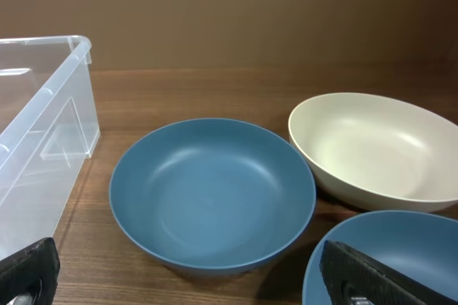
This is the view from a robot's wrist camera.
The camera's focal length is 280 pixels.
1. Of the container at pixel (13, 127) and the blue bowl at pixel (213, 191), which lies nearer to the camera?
The container
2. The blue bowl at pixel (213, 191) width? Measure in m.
Around 0.189 meters
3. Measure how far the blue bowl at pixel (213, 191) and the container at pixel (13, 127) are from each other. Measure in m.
Around 0.201 meters
